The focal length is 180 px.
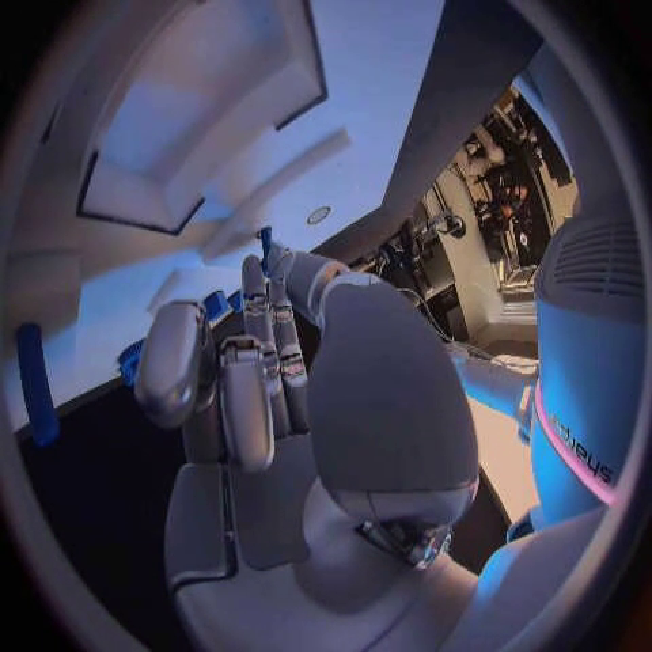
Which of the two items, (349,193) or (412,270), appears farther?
(412,270)

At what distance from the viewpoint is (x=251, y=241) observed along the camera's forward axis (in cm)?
12.2

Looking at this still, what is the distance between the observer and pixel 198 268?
111mm

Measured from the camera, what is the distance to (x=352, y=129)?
0.08m

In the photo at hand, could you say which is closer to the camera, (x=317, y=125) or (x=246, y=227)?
(x=317, y=125)

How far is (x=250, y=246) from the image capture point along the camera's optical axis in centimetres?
12.9

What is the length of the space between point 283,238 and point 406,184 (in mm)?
177

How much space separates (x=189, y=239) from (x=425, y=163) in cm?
24.2

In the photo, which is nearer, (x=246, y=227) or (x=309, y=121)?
(x=309, y=121)

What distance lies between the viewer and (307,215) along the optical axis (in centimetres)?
13.6

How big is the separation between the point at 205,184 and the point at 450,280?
5.383ft

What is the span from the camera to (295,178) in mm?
87

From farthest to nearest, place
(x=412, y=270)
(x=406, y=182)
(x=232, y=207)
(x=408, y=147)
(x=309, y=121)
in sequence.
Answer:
(x=412, y=270) > (x=406, y=182) > (x=408, y=147) > (x=232, y=207) > (x=309, y=121)

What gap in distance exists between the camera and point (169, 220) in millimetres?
45

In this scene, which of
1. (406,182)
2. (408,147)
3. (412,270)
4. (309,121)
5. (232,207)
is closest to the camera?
(309,121)

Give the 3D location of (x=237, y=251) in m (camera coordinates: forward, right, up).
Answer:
(0.125, -0.063, 0.044)

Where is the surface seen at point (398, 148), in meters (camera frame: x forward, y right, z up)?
(0.113, 0.062, 0.114)

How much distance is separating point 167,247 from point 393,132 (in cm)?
15.0

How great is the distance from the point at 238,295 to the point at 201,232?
0.353 ft

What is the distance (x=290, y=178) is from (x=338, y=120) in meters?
0.04

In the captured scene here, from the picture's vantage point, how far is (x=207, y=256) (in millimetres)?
105

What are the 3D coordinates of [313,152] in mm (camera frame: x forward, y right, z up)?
(80, -4, 73)

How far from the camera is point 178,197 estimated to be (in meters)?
0.04
